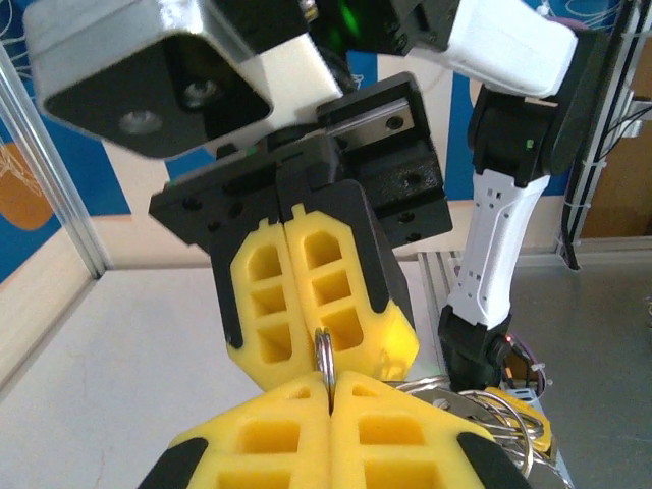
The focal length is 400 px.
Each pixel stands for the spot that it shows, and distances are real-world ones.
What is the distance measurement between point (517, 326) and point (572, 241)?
0.247 m

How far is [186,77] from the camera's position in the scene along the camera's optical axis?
8.5 centimetres

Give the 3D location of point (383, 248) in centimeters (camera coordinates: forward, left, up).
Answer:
(12.1, -1.7, -0.1)

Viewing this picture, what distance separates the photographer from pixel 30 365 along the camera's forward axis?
2.319 ft

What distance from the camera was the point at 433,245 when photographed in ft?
2.793

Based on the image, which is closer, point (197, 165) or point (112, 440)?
point (112, 440)

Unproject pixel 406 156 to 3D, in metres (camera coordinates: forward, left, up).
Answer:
(0.140, -0.028, 0.030)

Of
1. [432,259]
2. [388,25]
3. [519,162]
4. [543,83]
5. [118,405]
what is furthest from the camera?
[432,259]

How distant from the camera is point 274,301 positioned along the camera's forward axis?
0.123 metres

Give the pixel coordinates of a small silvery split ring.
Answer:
(326, 359)

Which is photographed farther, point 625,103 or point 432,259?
point 432,259

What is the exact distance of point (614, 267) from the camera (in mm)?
771

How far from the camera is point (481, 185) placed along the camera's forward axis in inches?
16.98

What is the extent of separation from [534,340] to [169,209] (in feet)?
2.194

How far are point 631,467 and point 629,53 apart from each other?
0.575 meters

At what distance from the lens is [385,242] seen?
0.411 feet

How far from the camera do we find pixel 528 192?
0.397m

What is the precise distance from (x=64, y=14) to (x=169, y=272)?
86.8 cm
